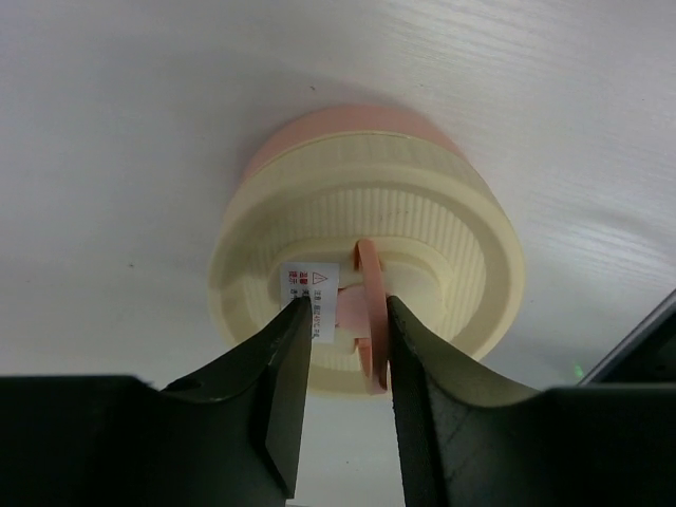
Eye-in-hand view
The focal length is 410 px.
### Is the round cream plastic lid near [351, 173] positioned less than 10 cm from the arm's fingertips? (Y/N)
Y

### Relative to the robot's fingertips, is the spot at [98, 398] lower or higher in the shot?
lower

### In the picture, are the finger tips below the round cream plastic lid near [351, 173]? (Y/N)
Y

